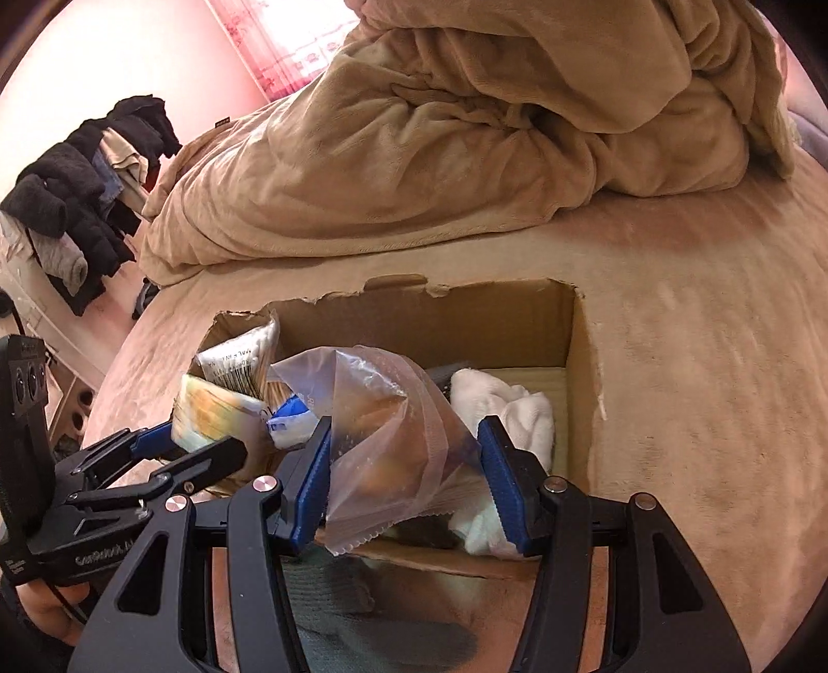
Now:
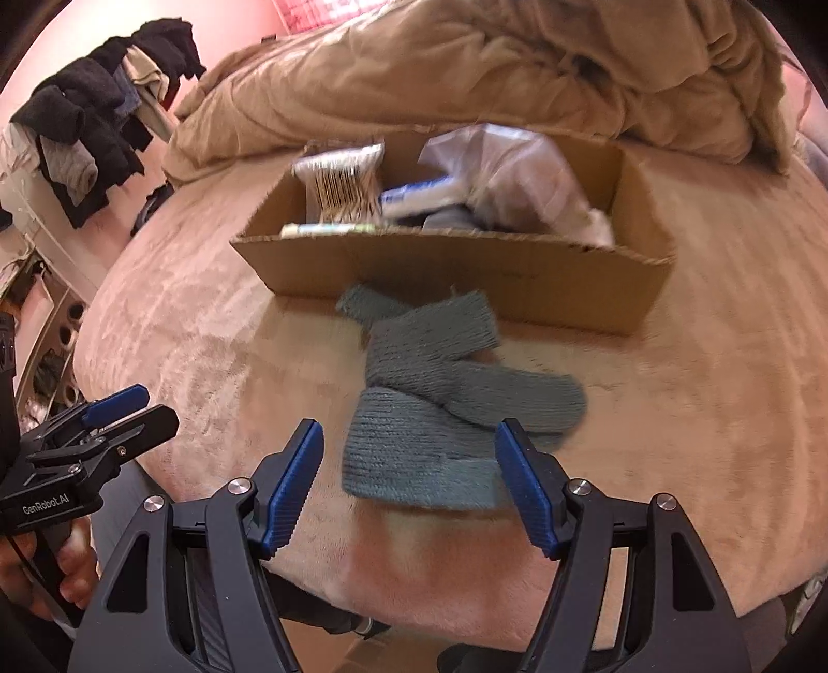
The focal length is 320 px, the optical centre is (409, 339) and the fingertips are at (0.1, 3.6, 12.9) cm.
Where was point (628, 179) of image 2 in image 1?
[578, 340]
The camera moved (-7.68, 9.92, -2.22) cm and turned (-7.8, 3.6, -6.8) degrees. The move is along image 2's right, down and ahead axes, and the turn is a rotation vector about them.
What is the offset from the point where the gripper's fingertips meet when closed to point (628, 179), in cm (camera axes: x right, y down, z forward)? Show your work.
In image 1: (578, 340)
Lens distortion: too large to triangulate
Depth ≈ 15.6 cm
Right of the camera ≈ 14.6 cm
Down from the camera ≈ -10.6 cm
Offset = (right, down, depth) − fingertips = (14.6, -10.6, 15.6) − (0.1, 3.6, 12.9) = (14.5, -14.2, 2.7) cm
Is that point where the fingertips would close? no
